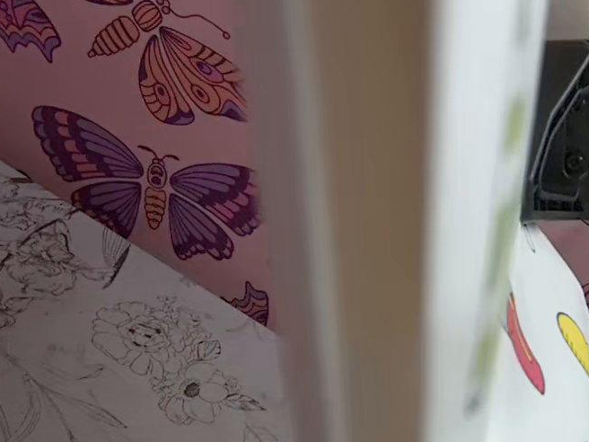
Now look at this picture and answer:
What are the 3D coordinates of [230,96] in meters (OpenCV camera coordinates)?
(-0.066, -0.136, 0.775)

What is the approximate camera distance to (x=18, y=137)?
880 millimetres

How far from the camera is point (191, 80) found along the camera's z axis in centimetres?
78.4

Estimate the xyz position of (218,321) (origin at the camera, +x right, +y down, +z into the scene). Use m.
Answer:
(-0.083, 0.116, 0.774)

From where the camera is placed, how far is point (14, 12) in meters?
0.832

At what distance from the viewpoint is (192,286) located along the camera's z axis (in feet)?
2.652

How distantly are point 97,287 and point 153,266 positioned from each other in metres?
0.086

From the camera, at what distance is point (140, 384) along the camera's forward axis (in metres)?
0.639

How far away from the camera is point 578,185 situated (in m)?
0.225

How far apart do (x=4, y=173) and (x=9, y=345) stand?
0.906 ft

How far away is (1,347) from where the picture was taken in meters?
0.614

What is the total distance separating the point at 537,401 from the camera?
0.143 m

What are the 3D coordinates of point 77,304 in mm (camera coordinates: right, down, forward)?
(-212, 84, 701)

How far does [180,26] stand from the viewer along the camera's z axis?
0.771m

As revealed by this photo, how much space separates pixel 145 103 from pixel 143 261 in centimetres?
17.9

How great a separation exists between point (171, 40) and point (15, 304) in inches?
12.61
